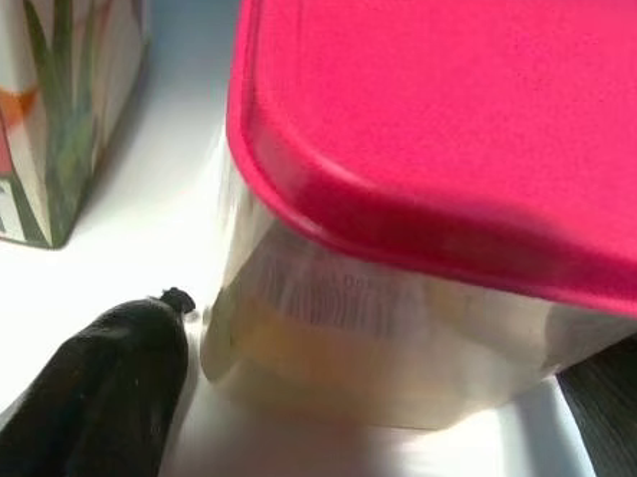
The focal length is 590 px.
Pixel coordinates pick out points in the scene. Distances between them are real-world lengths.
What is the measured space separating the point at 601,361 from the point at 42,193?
0.092 meters

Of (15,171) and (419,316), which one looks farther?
(15,171)

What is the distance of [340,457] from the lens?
10.1cm

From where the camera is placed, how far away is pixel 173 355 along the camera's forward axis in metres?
0.090

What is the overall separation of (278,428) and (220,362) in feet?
0.053

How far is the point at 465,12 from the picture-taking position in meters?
0.072

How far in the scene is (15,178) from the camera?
0.096m

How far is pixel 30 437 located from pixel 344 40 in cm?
5.4

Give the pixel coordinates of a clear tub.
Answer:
(437, 293)

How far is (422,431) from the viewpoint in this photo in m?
0.106

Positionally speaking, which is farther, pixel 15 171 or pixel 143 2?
pixel 143 2

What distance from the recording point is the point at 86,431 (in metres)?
0.063

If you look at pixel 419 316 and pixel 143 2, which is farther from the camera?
pixel 143 2

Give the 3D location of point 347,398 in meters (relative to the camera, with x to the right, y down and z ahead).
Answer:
(0.005, 0.026, 0.095)

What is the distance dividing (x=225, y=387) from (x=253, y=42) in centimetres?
6.2

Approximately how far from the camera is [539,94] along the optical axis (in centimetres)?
6.8

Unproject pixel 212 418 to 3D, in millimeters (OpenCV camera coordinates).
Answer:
(-19, 31, 100)

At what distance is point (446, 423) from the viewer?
0.104 m
